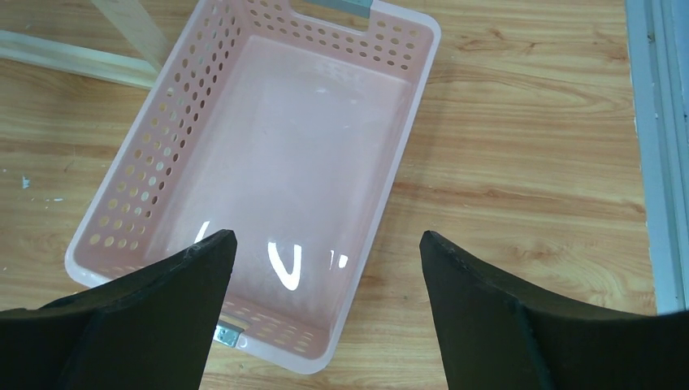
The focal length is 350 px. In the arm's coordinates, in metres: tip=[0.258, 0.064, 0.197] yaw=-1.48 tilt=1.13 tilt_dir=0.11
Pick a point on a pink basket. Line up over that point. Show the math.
Pink basket: pixel (259, 154)
Spot straight below the gripper: (341, 266)
Error right in the picture ≈ -0.083 m
Error up in the picture ≈ 0.110 m
Picture right, in the arm's axes = (cos(yaw), sin(yaw)) = (cos(-1.48), sin(-1.48)) = (0.091, -0.996)
Picture up, in the arm's axes = (-sin(yaw), cos(yaw)) = (0.996, 0.091)
Move = error right · picture right + error up · picture up = -0.083 · (0.091, -0.996) + 0.110 · (0.996, 0.091) = (0.102, 0.093) m
Target = tip + move = (0.258, 0.064) + (0.102, 0.093) = (0.360, 0.157) m
Length of the move = √(0.102² + 0.093²) = 0.138 m
Lined up before moving (within 0.02 m)? 0.138 ≥ 0.02, so no
